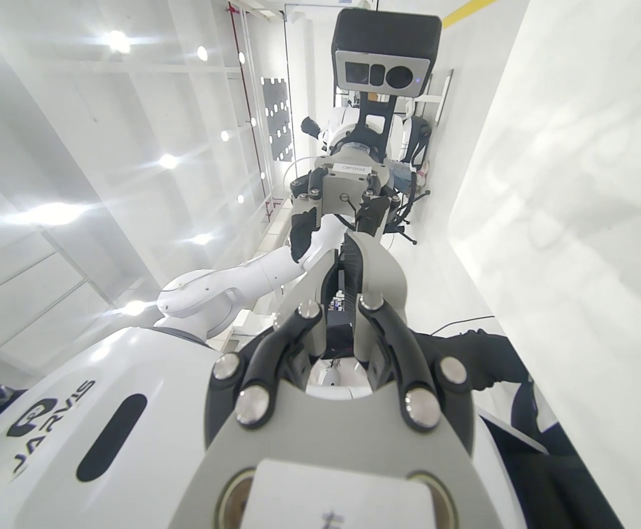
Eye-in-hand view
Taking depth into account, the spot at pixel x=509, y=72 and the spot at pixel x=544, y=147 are 7.1 inches apart.
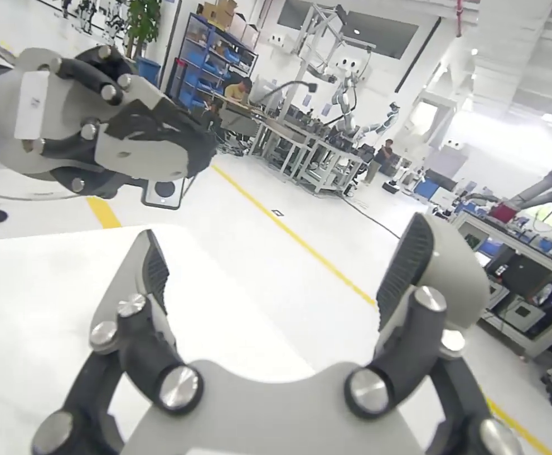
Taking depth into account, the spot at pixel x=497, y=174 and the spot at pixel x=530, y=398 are 198.9 inches apart.
